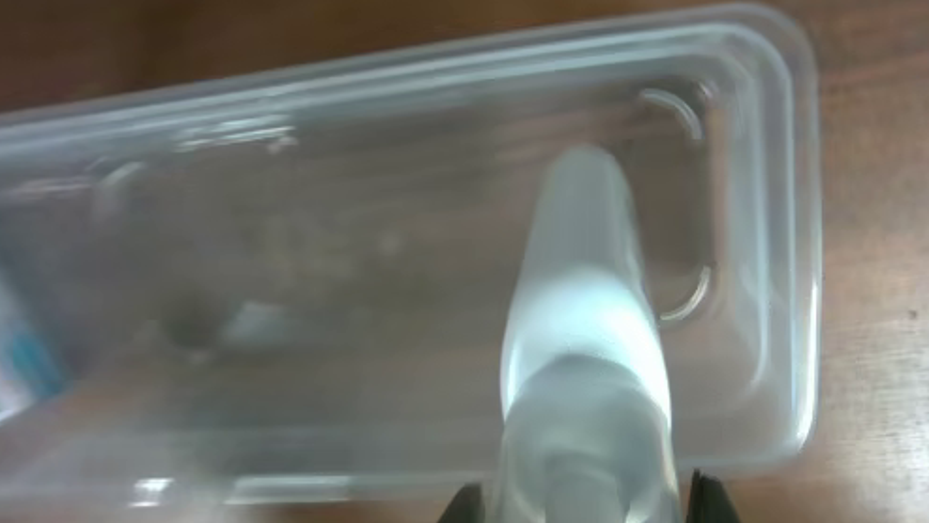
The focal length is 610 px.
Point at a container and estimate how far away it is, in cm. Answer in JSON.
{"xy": [247, 234], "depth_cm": 29.5}
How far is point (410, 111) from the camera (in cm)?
26.9
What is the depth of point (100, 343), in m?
0.323
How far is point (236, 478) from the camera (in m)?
0.338
